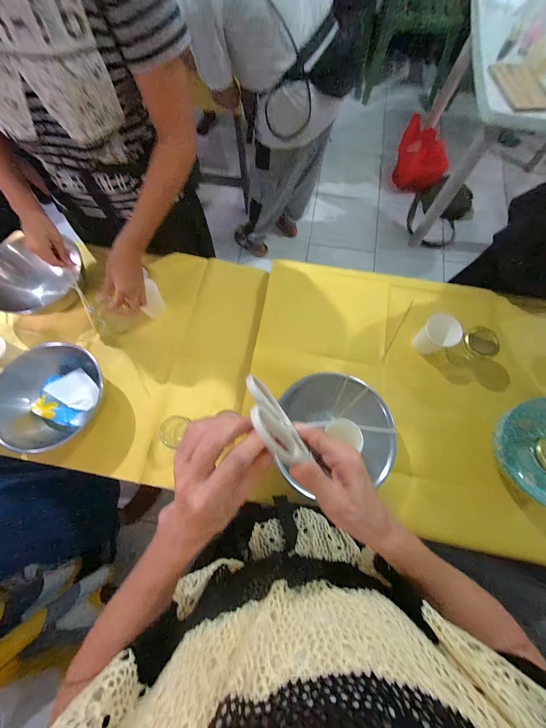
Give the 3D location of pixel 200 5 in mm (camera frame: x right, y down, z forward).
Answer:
(-185, -912, 688)

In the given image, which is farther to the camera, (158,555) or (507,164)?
(507,164)

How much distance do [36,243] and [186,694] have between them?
72.2cm

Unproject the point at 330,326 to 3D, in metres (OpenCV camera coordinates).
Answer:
(0.136, -0.088, 0.640)

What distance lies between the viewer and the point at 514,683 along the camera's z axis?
193 mm

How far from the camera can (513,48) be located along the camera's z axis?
0.968 metres

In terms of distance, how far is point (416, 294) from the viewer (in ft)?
2.285

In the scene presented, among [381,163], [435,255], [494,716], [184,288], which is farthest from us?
[381,163]

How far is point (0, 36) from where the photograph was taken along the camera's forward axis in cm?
37.5

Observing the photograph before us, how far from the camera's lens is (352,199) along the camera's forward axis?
1.631 meters

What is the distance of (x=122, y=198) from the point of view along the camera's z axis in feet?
1.982

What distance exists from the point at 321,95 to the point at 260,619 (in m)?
1.244

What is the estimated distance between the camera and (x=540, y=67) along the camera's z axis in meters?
0.915

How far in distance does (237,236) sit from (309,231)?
16.84 inches

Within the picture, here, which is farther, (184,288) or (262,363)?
(184,288)

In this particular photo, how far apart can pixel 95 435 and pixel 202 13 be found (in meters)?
1.100

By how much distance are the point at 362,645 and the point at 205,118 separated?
2.292m

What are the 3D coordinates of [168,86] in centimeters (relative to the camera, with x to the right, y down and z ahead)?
(-17.4, -46.1, 45.0)

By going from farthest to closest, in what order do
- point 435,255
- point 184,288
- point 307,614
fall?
point 435,255 → point 184,288 → point 307,614

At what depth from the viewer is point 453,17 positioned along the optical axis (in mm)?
1485

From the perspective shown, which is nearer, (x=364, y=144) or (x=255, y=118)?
(x=255, y=118)

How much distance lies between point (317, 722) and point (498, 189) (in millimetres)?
2266

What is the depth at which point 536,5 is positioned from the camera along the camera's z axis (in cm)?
104.4
